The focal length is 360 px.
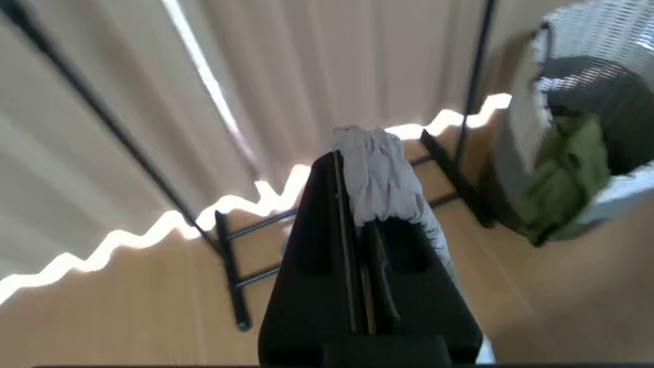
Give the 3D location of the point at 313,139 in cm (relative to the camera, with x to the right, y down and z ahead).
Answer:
(-4.3, -13.3, 105.3)

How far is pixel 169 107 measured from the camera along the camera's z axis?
2.742ft

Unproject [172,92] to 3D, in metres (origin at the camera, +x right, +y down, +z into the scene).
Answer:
(-0.353, -0.211, 0.807)

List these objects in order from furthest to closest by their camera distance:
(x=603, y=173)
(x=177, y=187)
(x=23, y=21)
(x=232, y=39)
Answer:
(x=177, y=187) > (x=232, y=39) > (x=603, y=173) > (x=23, y=21)

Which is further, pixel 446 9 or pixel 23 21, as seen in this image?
pixel 446 9

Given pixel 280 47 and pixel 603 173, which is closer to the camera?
pixel 603 173

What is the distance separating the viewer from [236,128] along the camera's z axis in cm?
92.5

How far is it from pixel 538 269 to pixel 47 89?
47.77 inches

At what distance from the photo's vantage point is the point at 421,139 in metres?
1.224

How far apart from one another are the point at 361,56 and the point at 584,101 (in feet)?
2.128

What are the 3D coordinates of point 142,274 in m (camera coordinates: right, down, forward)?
(-0.586, 0.286, 1.128)

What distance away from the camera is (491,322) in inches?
35.22

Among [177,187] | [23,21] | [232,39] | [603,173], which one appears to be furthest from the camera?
[177,187]

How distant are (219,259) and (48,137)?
55.3cm

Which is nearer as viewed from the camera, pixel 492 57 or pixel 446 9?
pixel 446 9

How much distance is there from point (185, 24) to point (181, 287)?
75.6 centimetres

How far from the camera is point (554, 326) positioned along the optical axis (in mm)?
866

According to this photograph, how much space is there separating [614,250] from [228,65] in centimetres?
106.5

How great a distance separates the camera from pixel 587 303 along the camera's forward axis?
2.891 ft

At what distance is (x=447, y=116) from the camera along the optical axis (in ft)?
3.948

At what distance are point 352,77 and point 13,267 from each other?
3.835ft

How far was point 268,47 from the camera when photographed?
0.791 meters

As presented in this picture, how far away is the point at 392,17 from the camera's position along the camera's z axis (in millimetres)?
849
